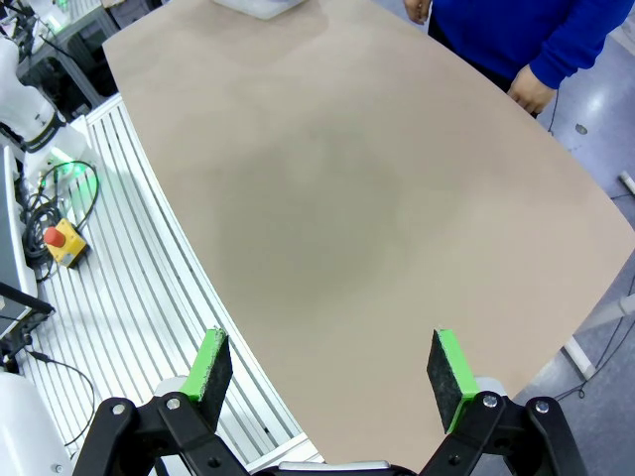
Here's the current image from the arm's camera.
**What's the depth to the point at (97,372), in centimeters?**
Roughly 58.9 cm from the viewpoint.

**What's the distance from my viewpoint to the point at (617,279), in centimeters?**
I'd say 126.0 cm.

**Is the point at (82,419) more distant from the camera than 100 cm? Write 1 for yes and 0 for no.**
0

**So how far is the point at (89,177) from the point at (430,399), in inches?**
My estimate is 35.0 in.

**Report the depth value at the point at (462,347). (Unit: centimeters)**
I'd estimate 42.0 cm.

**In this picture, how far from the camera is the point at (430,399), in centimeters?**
40.0 cm.

